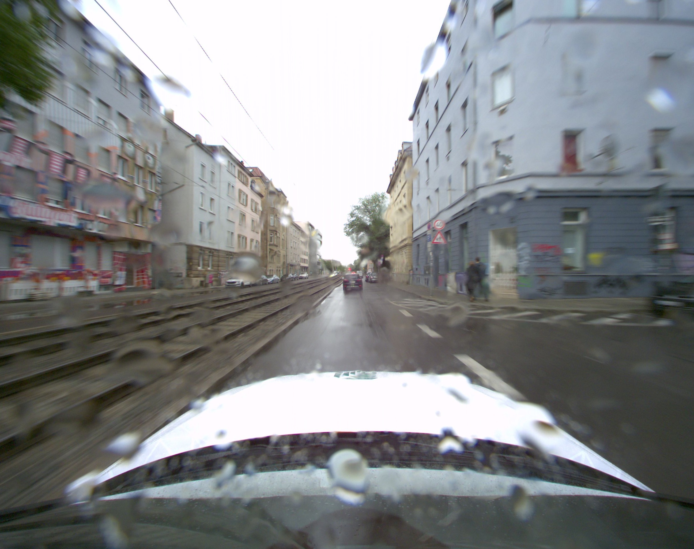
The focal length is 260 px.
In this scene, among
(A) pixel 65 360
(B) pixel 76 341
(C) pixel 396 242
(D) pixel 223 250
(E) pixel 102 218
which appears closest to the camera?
(A) pixel 65 360

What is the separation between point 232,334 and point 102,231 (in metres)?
19.5

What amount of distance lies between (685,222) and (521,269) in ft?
23.1

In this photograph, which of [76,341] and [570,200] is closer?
[76,341]

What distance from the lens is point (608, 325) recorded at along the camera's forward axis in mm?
6803

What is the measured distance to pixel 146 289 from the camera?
76.3 feet

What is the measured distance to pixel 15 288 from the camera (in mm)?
13937

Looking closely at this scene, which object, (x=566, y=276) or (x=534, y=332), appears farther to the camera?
(x=566, y=276)

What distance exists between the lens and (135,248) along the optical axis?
22340 millimetres

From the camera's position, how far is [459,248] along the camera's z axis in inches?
580

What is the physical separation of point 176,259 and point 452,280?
2654cm

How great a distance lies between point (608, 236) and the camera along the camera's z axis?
11.0m

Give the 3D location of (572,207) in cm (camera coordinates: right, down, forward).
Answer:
(957, -280, 1124)

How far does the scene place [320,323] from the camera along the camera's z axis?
8.08 m

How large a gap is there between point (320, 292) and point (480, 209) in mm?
12288

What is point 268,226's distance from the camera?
50.1m

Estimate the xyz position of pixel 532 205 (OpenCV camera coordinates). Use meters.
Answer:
(7.69, -2.84, 11.07)

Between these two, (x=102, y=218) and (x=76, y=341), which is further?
(x=102, y=218)

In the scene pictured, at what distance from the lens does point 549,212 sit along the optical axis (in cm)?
1104

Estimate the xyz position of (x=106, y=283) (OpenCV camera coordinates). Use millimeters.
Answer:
(-18603, 782, 19733)

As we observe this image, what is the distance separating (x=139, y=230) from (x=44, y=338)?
19054mm

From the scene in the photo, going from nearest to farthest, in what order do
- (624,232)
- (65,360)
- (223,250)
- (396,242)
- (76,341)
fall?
(65,360) < (76,341) < (624,232) < (223,250) < (396,242)

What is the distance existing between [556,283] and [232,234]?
3526 cm
